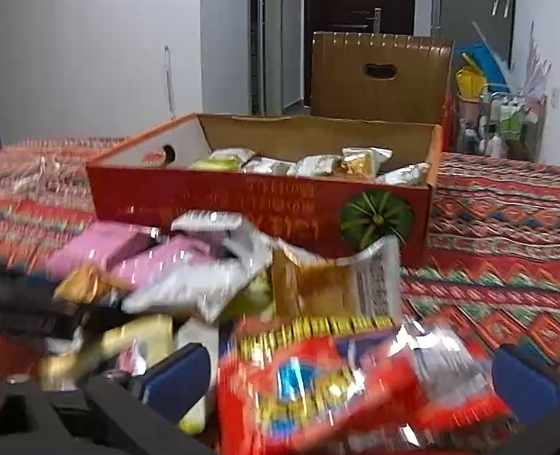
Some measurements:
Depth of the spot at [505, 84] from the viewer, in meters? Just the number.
2.042

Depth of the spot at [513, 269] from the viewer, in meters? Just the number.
0.318

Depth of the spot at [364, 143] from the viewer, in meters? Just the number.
0.518

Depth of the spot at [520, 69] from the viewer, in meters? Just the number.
2.152

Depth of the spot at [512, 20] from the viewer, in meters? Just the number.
2.350

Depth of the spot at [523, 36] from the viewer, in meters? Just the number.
2.075

